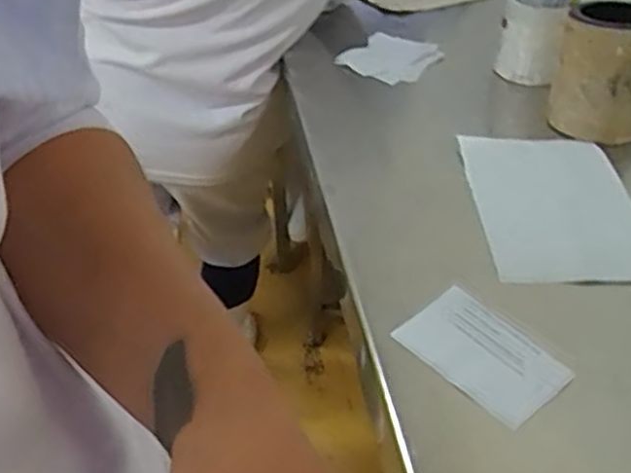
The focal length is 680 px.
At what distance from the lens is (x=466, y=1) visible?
1.03 metres

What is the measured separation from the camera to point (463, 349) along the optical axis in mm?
482

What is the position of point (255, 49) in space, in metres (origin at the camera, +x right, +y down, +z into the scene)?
(-0.078, -0.242, 0.873)

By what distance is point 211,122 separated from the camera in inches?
36.31

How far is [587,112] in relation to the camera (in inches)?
27.57

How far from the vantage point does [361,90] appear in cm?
100.6

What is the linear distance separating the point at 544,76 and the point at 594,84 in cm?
9.0

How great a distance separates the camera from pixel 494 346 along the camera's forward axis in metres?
0.48

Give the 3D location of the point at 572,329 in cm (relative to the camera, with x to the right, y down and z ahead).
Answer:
(18.9, 6.8, 50.4)

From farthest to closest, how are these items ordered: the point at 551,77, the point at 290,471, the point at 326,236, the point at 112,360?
the point at 551,77
the point at 326,236
the point at 112,360
the point at 290,471

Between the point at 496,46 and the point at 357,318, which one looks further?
the point at 496,46

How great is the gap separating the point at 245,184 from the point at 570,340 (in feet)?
2.26

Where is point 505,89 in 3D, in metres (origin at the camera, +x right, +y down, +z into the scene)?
(0.235, -0.183, 0.842)

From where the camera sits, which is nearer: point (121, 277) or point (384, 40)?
point (121, 277)

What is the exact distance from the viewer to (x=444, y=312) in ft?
1.65

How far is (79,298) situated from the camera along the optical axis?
25.9 centimetres

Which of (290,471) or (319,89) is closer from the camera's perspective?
(290,471)

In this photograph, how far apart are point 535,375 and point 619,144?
1.128 ft

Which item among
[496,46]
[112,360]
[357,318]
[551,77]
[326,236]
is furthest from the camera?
[496,46]

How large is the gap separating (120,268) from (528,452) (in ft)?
0.96

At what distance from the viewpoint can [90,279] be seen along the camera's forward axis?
25.7 centimetres

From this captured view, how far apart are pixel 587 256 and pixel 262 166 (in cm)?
62.0

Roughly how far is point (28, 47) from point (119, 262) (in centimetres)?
8.8
